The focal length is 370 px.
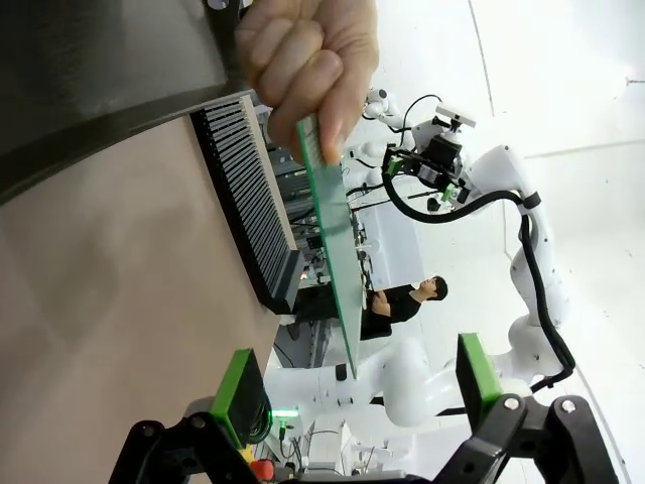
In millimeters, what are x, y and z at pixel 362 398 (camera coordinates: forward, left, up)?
(774, -89, -341)

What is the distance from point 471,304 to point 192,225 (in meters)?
4.280

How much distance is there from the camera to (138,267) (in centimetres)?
32.3

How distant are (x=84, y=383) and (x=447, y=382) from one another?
0.710 metres

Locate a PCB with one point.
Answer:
[336, 258]

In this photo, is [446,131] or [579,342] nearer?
[446,131]

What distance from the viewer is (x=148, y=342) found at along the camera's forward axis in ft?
1.029

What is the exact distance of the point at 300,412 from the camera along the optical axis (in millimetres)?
790

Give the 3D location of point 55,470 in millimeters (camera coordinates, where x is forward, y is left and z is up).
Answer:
(166, 182, -152)

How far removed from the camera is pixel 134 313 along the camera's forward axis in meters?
0.304

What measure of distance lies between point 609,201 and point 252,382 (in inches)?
218.97

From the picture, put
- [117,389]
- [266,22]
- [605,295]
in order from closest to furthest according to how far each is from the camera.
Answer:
[266,22]
[117,389]
[605,295]

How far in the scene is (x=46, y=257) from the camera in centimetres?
21.4

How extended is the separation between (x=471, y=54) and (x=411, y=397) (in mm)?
3875

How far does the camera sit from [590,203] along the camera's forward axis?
400.6 cm

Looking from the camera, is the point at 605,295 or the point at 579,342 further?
the point at 605,295

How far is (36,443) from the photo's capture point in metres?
0.160

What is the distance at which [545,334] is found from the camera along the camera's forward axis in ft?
2.109

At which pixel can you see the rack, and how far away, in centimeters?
(242, 183), 57.2 centimeters
